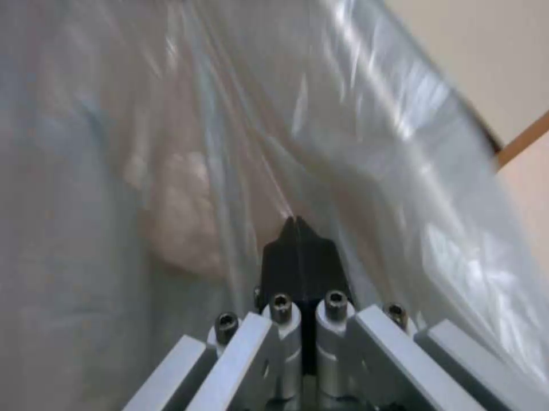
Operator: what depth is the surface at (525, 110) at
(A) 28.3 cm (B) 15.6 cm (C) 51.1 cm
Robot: A
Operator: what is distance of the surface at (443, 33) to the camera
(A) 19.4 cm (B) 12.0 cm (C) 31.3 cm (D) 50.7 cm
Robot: C
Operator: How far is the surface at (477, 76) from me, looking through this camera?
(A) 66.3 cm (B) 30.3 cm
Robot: B
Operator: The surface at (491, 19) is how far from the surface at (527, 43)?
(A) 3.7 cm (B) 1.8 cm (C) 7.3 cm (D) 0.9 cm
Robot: A
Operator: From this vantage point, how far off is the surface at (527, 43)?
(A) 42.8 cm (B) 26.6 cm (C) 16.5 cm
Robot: B
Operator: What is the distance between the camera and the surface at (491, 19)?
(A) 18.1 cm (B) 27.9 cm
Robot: B
